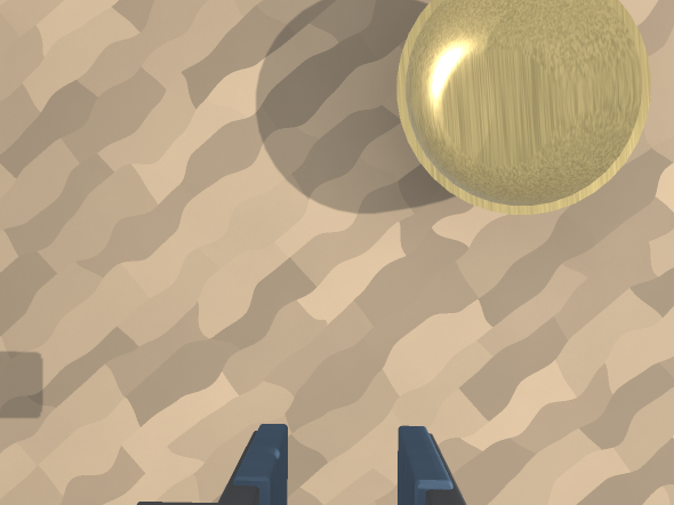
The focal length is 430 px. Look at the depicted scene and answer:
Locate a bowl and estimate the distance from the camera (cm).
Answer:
(523,93), 16.7 cm

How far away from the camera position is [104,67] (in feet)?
0.565

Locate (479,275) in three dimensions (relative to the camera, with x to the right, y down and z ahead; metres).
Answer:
(0.057, 0.009, 0.172)

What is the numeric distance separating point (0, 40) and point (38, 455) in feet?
0.550

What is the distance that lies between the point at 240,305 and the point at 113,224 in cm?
6.0

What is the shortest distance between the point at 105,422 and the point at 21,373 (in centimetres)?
4.0

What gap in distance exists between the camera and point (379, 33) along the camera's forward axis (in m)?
0.171

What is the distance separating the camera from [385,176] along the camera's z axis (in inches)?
6.76

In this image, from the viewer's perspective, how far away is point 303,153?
0.172m

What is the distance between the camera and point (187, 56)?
17.2cm

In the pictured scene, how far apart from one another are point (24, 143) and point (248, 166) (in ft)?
0.296

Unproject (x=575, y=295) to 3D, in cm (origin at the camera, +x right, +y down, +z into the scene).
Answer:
(9.5, 1.7, 17.2)

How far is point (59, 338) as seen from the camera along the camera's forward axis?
0.569 feet

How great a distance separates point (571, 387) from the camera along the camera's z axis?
0.564 ft

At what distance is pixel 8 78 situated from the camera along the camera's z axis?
0.173 m
